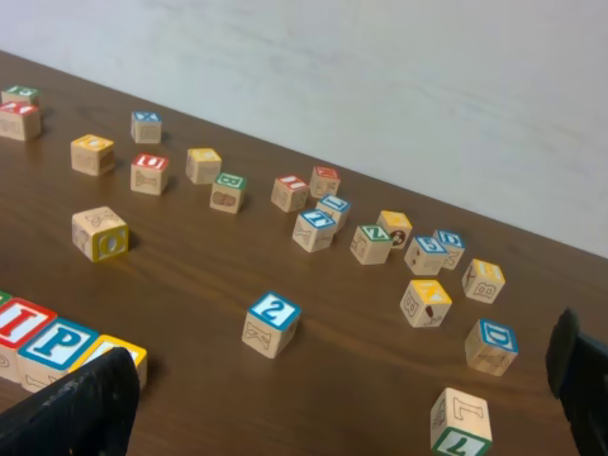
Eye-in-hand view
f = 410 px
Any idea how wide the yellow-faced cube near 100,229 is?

Somewhere near 0.04m.

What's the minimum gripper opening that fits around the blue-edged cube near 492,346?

That'd be about 0.04m.

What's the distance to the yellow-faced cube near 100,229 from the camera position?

The yellow-faced cube near 100,229 sits about 0.32m away.

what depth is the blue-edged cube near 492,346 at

The depth is 0.33m.

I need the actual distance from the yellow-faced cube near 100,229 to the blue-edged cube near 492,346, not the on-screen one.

Around 0.32m.

